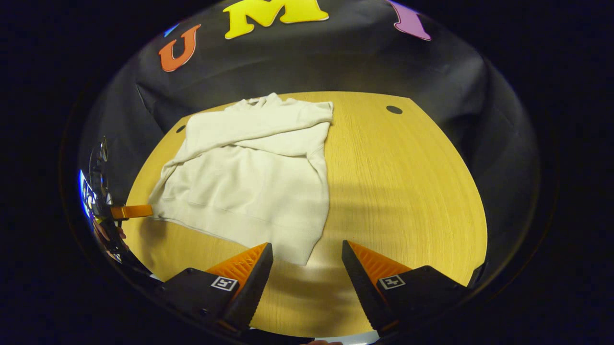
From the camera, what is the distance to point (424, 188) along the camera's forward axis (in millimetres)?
227

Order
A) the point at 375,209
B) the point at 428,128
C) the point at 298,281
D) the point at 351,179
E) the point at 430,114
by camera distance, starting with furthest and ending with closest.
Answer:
the point at 430,114, the point at 428,128, the point at 351,179, the point at 375,209, the point at 298,281

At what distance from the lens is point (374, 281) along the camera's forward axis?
0.071 m

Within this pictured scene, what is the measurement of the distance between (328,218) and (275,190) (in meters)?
0.101

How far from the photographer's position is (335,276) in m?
0.163

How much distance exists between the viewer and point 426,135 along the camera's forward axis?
0.318 meters

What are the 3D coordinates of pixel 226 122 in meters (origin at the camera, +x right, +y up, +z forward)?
(-0.240, 0.183, 0.386)

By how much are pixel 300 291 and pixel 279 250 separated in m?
0.077

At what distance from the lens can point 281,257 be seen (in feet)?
0.612

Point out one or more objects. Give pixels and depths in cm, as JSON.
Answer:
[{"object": "cream long-sleeved garment", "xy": [249, 182], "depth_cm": 26.8}, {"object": "wooden table", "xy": [407, 182], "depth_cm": 23.9}]

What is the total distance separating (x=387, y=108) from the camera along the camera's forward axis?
402 mm

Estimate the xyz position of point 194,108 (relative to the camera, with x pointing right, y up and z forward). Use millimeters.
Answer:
(-592, 407, 562)

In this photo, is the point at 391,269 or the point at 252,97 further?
the point at 252,97

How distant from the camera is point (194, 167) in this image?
0.313 meters

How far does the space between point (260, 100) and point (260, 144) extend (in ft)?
0.877

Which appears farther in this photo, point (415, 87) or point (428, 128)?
point (415, 87)

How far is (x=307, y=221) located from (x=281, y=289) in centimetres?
12.4

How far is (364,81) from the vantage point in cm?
42.8
